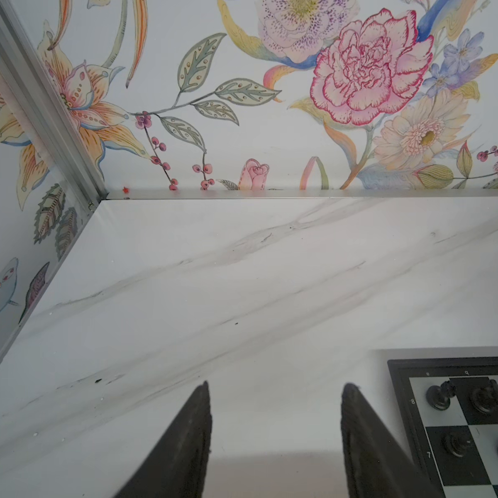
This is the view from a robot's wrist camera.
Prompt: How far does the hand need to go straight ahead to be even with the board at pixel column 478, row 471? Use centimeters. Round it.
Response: Something like 5 centimeters.

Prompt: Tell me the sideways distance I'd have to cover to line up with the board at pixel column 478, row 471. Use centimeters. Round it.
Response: Something like 15 centimeters to the right.

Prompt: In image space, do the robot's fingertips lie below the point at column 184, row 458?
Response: No.

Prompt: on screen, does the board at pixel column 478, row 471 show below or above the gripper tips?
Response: In the picture, the board at pixel column 478, row 471 is below the gripper tips.

